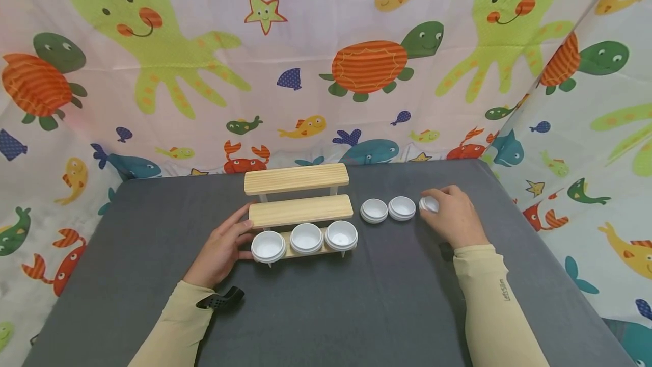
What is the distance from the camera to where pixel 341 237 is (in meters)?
0.452

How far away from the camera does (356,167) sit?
722 millimetres

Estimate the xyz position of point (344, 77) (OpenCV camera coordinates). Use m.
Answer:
(0.040, -0.234, 0.489)

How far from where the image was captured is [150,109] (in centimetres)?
50.4

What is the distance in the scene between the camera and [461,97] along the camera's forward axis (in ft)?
1.821

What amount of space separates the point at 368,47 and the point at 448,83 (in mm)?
204

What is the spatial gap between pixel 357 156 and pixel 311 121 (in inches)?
7.17

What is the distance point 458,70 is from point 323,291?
1.834ft

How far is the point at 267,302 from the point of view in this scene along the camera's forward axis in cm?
46.6

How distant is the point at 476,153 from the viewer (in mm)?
716

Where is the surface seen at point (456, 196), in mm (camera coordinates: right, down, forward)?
(254, 26, 474)

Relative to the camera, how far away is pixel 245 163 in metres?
0.663

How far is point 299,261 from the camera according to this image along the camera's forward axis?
51.7 centimetres

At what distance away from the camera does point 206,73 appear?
0.457 meters

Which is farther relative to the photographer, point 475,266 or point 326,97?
point 326,97

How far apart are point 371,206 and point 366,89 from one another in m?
0.281

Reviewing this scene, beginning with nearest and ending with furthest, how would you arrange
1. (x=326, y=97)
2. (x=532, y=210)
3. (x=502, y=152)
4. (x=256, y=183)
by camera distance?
(x=256, y=183)
(x=326, y=97)
(x=532, y=210)
(x=502, y=152)

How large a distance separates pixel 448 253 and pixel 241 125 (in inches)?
20.88

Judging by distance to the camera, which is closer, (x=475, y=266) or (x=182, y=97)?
(x=475, y=266)

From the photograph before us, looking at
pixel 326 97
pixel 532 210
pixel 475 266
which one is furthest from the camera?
pixel 532 210

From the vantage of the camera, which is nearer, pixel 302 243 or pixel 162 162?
pixel 302 243

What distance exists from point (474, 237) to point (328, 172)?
0.287 metres

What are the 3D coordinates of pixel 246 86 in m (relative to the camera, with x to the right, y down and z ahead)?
(-0.154, -0.212, 0.484)
